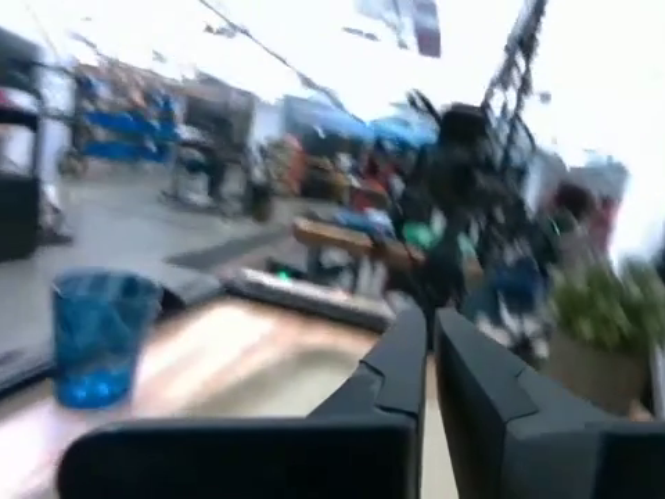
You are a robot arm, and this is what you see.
Input: How far in the gripper's pointing direction does the dark blue cup at x=105, y=300 lie beyond the fingertips?
Options: 0.26 meters | 0.14 meters
Output: 0.26 meters
Input: Should the hand be moved left or right to match up with the dark blue cup at x=105, y=300?
Options: right | left
Output: left
